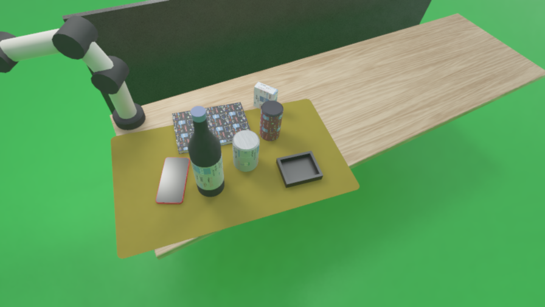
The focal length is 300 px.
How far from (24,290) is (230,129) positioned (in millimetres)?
1102

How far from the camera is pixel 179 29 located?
1057 millimetres

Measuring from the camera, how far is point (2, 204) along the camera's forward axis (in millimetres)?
1403

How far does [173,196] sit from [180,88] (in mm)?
601

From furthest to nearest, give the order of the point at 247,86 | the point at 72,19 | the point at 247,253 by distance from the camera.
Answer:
the point at 247,253
the point at 247,86
the point at 72,19

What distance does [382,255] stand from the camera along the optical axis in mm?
1409

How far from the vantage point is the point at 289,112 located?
1.035 m

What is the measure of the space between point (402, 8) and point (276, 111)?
1.175 m

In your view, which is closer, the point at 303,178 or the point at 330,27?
the point at 303,178

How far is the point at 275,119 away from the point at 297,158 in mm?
142

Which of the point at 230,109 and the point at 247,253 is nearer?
the point at 230,109

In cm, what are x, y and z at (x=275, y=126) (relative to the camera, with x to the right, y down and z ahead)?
(1.0, -8.1, 89.8)

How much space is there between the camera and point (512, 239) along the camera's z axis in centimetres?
151.3

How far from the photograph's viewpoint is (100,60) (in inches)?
29.86

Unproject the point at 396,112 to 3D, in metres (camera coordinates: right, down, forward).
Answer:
(0.447, -0.146, 1.078)

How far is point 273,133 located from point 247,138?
0.131 meters

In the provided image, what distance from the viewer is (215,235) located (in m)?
1.401

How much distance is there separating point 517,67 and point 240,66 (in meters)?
1.213

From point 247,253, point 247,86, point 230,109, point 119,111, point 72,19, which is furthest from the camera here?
point 247,253

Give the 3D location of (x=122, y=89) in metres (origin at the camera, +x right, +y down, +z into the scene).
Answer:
(-0.421, -0.179, 0.838)

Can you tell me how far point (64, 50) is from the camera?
2.339 feet

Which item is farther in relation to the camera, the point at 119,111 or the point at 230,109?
the point at 230,109

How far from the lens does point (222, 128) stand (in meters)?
0.951
